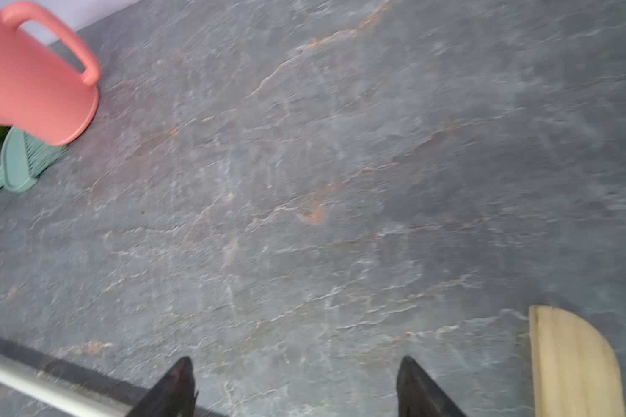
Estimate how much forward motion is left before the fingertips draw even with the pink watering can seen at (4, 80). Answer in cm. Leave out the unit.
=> 24.4
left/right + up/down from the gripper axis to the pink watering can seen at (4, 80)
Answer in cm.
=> left 29.0 / up 7.2
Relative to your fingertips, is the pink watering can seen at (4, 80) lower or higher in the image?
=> higher
